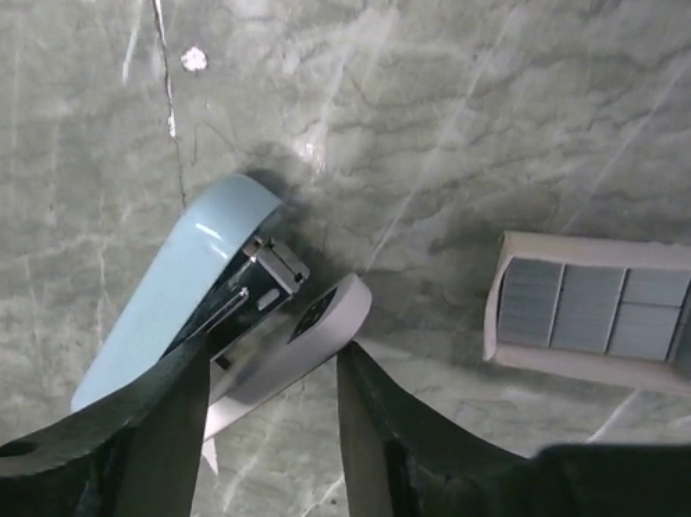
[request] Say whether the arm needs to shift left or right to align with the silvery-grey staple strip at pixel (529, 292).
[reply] right
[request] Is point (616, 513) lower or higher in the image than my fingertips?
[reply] lower
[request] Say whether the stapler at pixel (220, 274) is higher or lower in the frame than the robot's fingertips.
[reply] higher
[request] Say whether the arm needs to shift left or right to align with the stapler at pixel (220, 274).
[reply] left
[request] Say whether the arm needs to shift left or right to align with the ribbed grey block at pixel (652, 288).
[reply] right
